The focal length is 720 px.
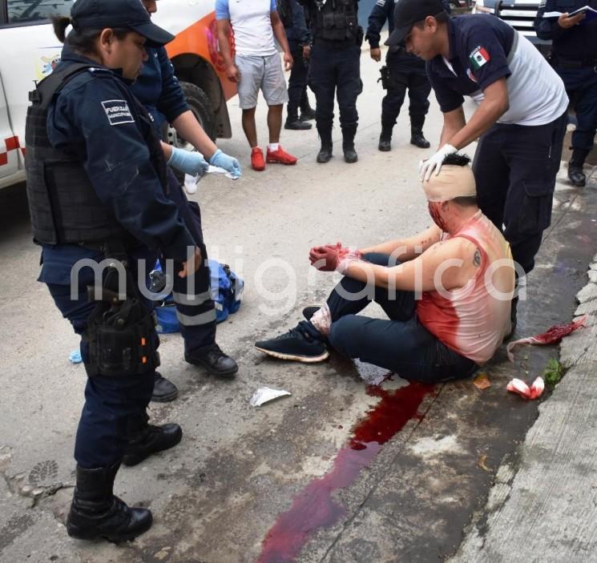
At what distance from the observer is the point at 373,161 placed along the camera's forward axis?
6957 mm

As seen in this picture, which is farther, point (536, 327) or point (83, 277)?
point (536, 327)

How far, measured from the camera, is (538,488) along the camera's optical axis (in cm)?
260

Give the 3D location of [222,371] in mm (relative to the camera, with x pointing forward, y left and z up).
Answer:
(3467, 365, -434)

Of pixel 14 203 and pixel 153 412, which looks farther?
pixel 14 203

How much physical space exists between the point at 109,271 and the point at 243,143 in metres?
5.40

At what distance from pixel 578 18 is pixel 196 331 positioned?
407 centimetres

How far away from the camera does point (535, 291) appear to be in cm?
428

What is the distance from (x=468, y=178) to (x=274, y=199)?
3035mm

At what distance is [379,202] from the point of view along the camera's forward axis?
5.85m

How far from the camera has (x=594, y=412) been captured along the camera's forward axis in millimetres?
3018

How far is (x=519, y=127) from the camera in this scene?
3533mm

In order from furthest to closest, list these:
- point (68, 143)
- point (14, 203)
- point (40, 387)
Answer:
1. point (14, 203)
2. point (40, 387)
3. point (68, 143)

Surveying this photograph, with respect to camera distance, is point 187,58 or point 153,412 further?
point 187,58

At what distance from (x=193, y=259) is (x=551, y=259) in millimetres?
2926

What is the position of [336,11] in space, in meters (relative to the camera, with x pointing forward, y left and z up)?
(6.52, -0.35, 2.43)

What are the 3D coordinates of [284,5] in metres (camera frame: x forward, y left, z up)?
(7.30, 0.14, 2.79)

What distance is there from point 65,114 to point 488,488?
1965mm

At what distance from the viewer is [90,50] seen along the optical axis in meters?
2.30

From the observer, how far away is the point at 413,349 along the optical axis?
126 inches

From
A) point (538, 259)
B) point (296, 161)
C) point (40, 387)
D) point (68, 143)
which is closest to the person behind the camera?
point (68, 143)

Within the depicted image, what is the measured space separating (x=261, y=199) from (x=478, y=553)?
404 centimetres

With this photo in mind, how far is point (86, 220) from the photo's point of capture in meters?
2.34
